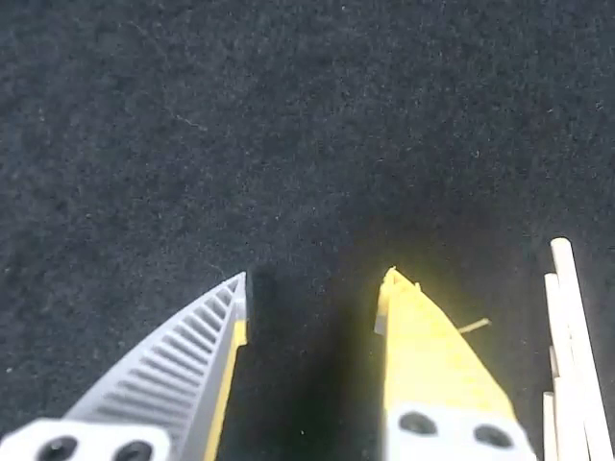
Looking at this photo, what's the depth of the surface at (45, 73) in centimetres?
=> 12.2cm.
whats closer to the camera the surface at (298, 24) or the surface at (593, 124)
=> The surface at (298, 24).
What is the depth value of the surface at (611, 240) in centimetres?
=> 17.5cm.
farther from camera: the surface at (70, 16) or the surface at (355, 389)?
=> The surface at (355, 389).
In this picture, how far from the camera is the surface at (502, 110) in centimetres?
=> 15.8cm.
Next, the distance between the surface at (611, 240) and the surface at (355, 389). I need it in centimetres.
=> 12.0cm.
